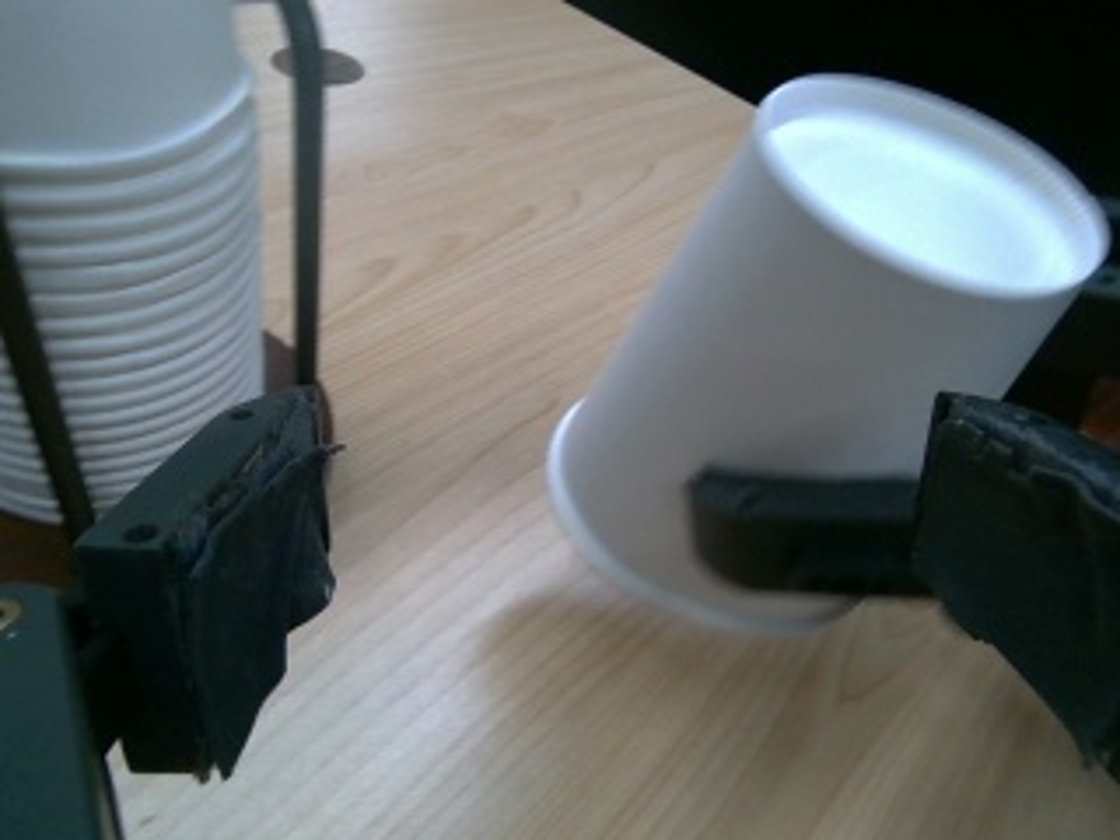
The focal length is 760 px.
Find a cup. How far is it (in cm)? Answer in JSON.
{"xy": [894, 246], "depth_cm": 11.2}
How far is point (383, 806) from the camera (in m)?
0.166
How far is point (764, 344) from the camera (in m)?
0.123
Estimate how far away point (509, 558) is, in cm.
21.9
